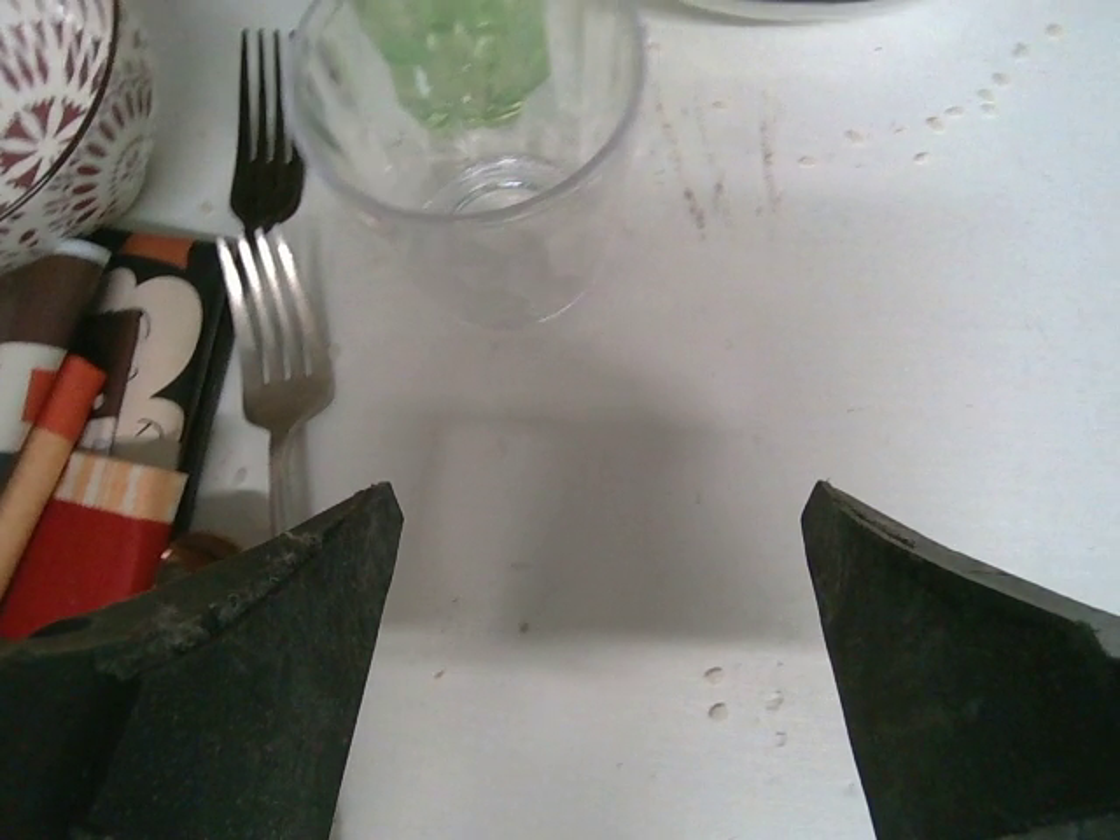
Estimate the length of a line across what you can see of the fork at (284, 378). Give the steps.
True size ≈ 2.5 cm
Opposite edges: (243, 385), (331, 372)
Size in the image = √((331 − 243)² + (385 − 372)²) = 89 px
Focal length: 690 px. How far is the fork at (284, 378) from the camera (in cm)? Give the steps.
Depth = focal length × true size / size in the image = 690 × 2.5 / 89 = 19.4 cm
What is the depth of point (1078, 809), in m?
0.068
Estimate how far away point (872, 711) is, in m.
0.110
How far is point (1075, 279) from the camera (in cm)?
19.6
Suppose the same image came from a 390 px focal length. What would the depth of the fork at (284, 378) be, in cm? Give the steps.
Depth = focal length × true size / size in the image = 390 × 2.5 / 89 = 11.0 cm
